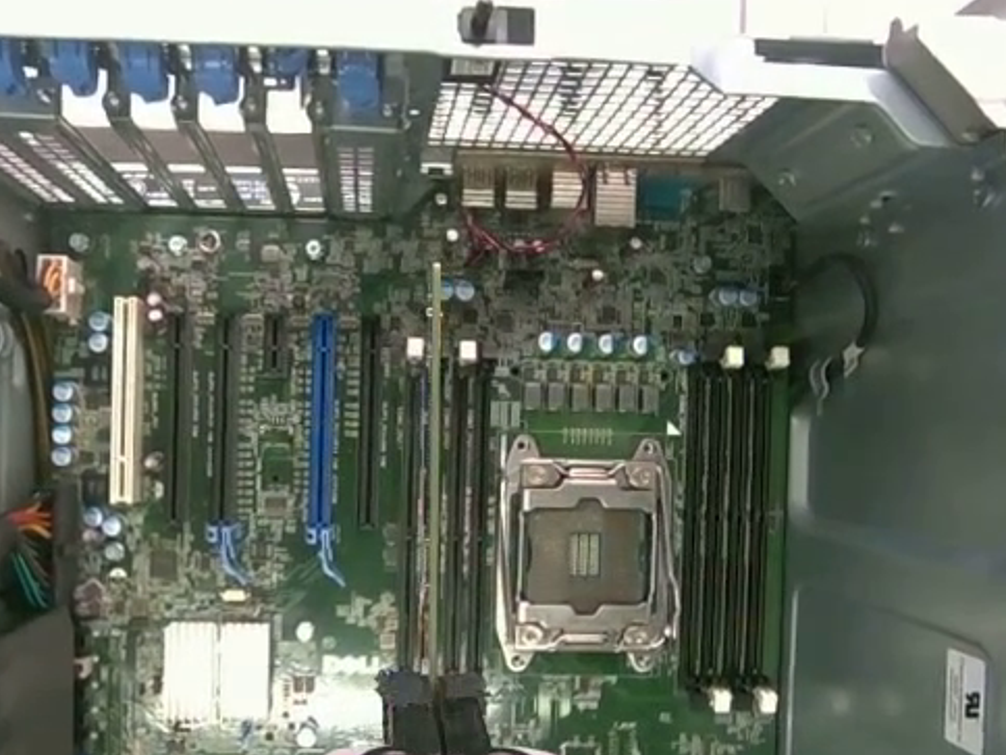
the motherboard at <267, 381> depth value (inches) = 13.9
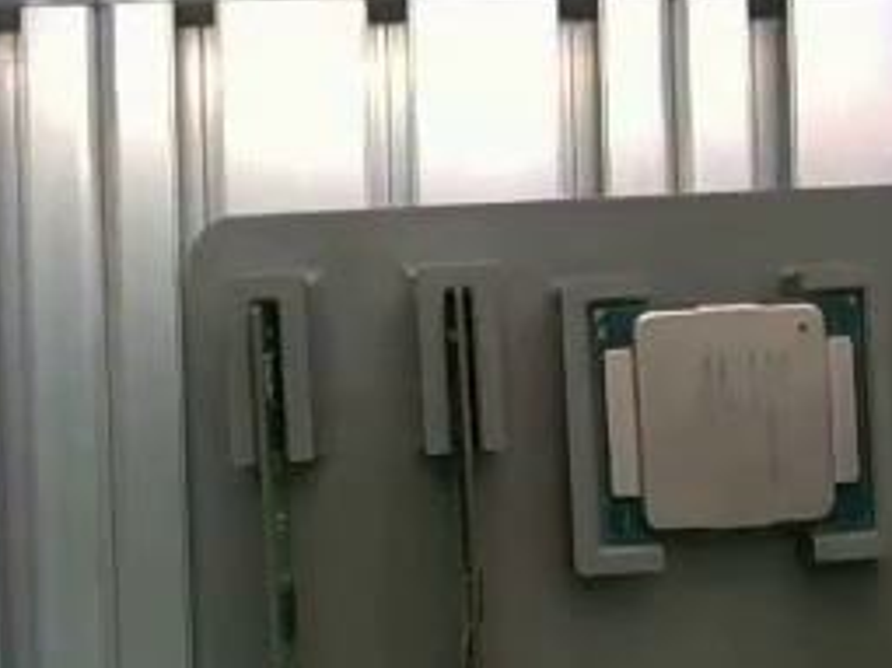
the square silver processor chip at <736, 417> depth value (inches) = 10.5
